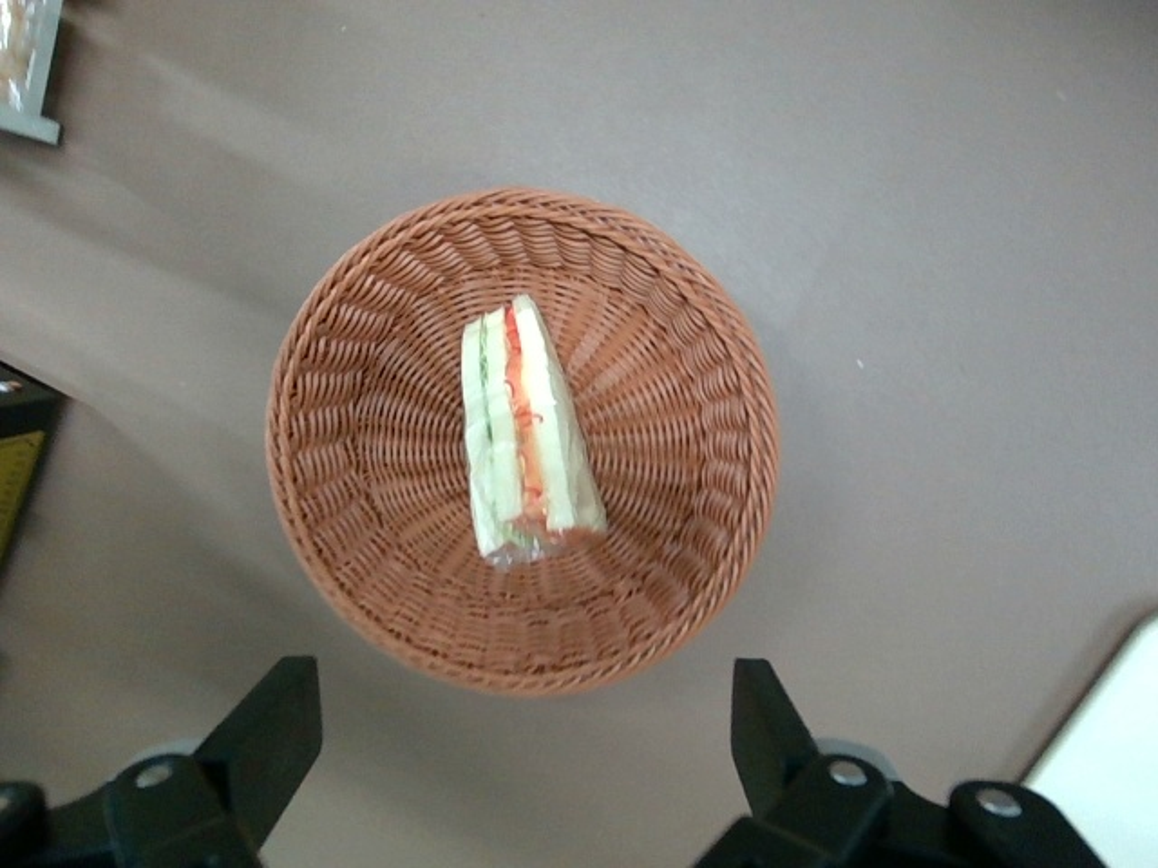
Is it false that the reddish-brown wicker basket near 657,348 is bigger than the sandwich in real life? no
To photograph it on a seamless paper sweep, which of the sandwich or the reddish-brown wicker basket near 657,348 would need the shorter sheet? the sandwich
